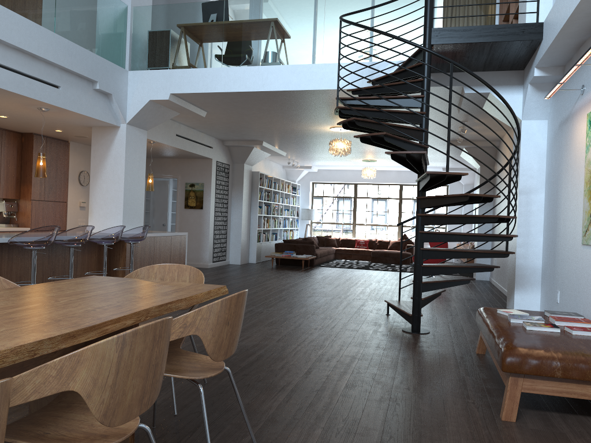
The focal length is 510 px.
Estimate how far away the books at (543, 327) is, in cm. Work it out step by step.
Edges: (522, 325), (559, 328)
Physical size ~ 27.4 cm
Size in the image = sqrt((559 - 522)**2 + (328 - 325)**2) = 37 px
Depth = focal length * physical size / size in the image = 510 * 27.4 / 37 = 377.7 cm
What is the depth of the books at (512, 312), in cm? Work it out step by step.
Edges: (497, 312), (526, 312)
Physical size ~ 24.8 cm
Size in the image = 526 - 497 = 29 px
Depth = focal length * physical size / size in the image = 510 * 24.8 / 29 = 436.1 cm
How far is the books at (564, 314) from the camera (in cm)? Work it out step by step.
Edges: (544, 314), (582, 315)
Physical size ~ 32.0 cm
Size in the image = sqrt((582 - 544)**2 + (315 - 314)**2) = 38 px
Depth = focal length * physical size / size in the image = 510 * 32.0 / 38 = 429.5 cm
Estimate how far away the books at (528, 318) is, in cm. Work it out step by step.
Edges: (508, 318), (543, 318)
Physical size ~ 28.1 cm
Size in the image = 543 - 508 = 35 px
Depth = focal length * physical size / size in the image = 510 * 28.1 / 35 = 409.5 cm
